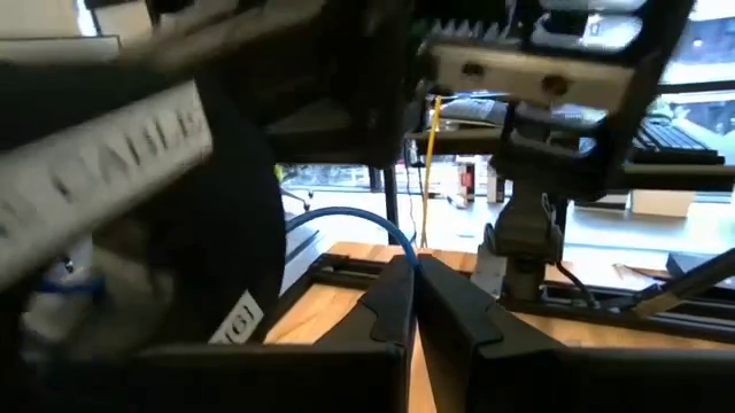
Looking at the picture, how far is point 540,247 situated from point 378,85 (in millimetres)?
470

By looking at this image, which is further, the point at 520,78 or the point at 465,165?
the point at 465,165

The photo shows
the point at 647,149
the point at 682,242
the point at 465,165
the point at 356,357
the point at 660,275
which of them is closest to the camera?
the point at 356,357

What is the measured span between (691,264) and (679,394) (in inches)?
27.44

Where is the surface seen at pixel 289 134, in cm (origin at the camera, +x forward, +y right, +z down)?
(9.9, -2.1, -2.0)

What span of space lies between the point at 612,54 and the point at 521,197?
1.474 feet

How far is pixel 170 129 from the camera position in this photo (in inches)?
2.82

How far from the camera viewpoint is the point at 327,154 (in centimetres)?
10.9

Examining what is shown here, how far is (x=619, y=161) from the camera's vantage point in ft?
0.291

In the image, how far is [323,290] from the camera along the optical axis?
66.3 cm

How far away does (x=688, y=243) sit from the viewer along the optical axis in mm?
2153

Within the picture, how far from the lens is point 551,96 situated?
91 mm

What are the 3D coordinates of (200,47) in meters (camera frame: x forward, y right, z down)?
(0.077, -0.036, -0.034)

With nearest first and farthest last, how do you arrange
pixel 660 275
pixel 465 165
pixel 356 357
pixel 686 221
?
1. pixel 356 357
2. pixel 660 275
3. pixel 686 221
4. pixel 465 165

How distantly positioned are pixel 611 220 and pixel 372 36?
2.952 metres

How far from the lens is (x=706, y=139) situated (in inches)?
31.55

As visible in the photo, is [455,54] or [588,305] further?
[588,305]

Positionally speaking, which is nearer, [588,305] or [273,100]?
[273,100]

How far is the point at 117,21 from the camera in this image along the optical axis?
3.598m

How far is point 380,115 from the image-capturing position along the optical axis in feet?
0.337

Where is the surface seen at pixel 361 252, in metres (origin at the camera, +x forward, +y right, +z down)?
(0.754, -0.019, 0.087)

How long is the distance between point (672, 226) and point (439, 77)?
2.990 metres

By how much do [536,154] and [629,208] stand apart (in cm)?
306.4
